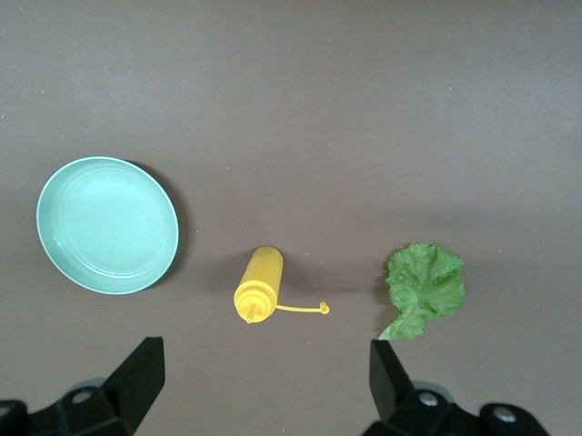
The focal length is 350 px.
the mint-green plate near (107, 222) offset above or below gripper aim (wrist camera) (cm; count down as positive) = -1.6
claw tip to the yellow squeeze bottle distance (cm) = 21.0
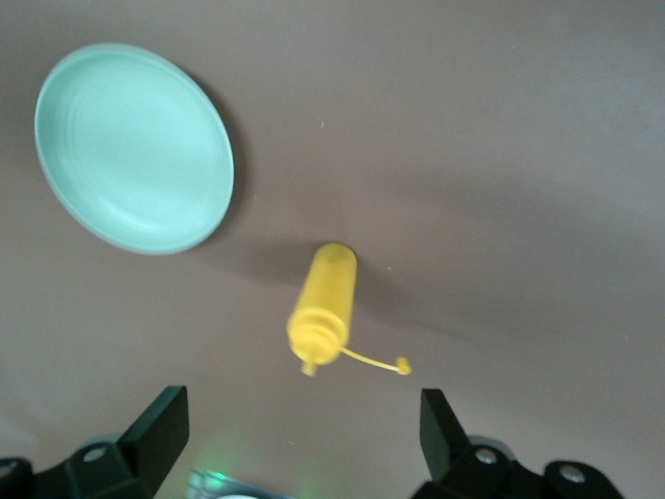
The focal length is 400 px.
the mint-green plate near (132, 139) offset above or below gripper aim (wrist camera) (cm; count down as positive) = -14.3
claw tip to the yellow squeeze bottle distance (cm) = 14.1
